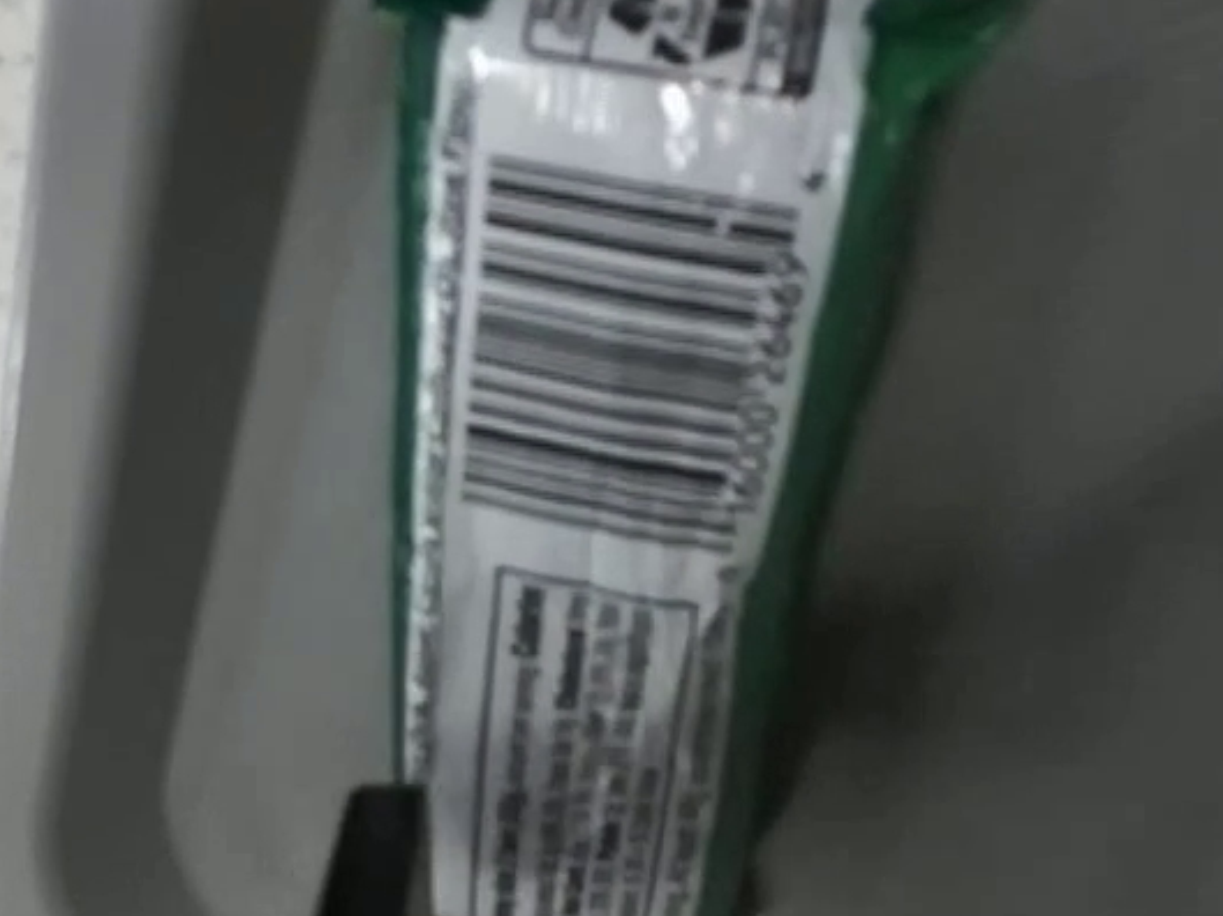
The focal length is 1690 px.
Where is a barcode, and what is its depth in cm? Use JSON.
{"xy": [629, 287], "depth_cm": 13.6}
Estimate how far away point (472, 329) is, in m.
0.14
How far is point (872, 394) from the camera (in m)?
0.16
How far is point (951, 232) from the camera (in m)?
0.15
